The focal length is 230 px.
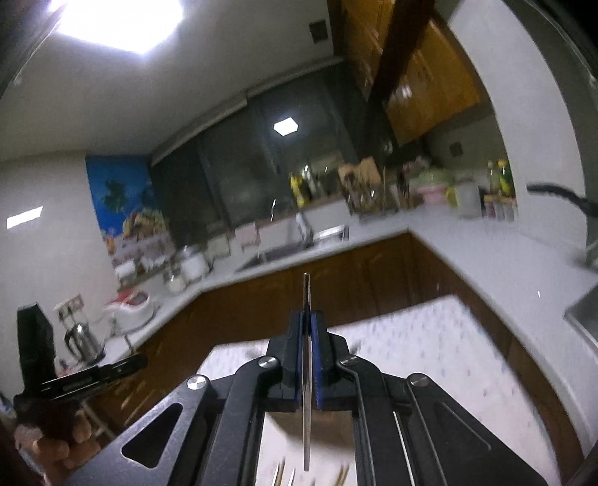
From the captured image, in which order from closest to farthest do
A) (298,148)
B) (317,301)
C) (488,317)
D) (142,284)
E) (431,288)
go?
(488,317) → (431,288) → (317,301) → (142,284) → (298,148)

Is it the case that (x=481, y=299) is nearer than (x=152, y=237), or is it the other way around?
(x=481, y=299)

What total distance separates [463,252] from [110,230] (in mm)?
2345

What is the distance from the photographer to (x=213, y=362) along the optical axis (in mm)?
639

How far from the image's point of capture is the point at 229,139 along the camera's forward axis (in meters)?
1.910

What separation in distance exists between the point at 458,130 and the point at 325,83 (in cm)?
120.4

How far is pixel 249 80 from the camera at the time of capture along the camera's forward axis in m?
1.538

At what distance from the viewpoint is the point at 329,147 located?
1.771 m

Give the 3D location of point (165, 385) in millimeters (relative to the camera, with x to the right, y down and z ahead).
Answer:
(-768, 714, 963)

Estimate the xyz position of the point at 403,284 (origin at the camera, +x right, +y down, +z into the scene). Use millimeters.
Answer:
(586, 165, 1265)

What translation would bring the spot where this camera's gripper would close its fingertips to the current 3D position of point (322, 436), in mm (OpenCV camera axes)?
(28, 241, 145)

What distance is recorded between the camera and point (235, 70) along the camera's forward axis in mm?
1317

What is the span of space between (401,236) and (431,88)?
0.798 m

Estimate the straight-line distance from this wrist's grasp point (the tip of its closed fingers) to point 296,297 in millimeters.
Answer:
1302

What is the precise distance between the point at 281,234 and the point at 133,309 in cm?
126.2

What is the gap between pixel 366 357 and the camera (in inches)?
18.43

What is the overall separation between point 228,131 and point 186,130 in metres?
0.492

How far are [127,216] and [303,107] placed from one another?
189.5cm

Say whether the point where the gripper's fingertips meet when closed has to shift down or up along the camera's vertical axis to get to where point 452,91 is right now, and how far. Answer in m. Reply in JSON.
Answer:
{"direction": "up", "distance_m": 0.652}

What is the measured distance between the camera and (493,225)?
68.5cm

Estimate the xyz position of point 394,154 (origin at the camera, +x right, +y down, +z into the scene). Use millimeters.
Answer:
(746, -845, 1664)

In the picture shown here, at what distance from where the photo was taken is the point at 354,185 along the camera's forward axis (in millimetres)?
1487

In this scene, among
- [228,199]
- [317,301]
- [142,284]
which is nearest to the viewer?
[317,301]

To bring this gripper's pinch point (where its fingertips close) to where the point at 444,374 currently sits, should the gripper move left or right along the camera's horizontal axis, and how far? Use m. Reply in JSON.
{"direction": "right", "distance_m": 0.256}

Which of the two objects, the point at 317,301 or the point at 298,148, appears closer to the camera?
the point at 317,301

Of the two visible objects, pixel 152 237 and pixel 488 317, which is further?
pixel 152 237

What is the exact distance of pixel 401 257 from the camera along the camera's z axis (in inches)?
48.08
